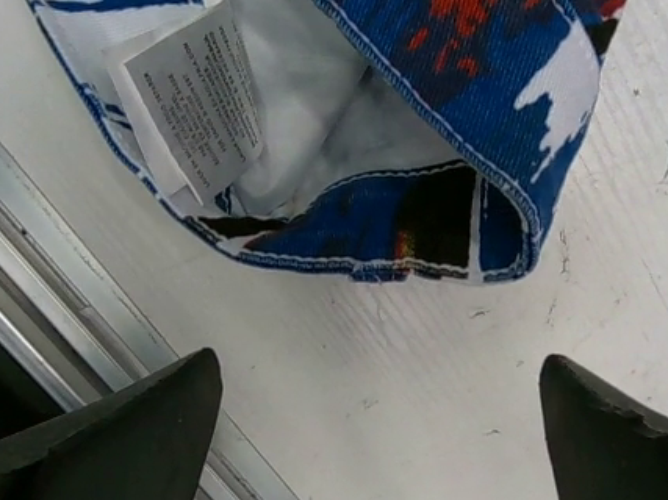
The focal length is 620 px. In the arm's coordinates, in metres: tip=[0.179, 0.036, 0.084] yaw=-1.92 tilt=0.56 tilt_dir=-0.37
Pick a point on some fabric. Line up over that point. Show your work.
Fabric: at (426, 49)
Where the gripper would land: (383, 279)
Error right in the picture ≈ 0.011 m
Error up in the picture ≈ 0.073 m
Picture right, in the arm's axes = (cos(yaw), sin(yaw)) = (cos(-1.92), sin(-1.92)) = (-0.342, -0.940)
Picture up, in the arm's axes = (-sin(yaw), cos(yaw)) = (0.940, -0.342)
Move = error right × picture right + error up × picture up = 0.011 × (-0.342, -0.940) + 0.073 × (0.940, -0.342) = (0.065, -0.035) m
Target = tip + move = (0.179, 0.036) + (0.065, -0.035) = (0.244, 0.001) m
Distance to move = √(0.065² + (-0.035)²) = 0.074 m
Already lined up (within 0.02 m)? 0.074 ≥ 0.02, so no
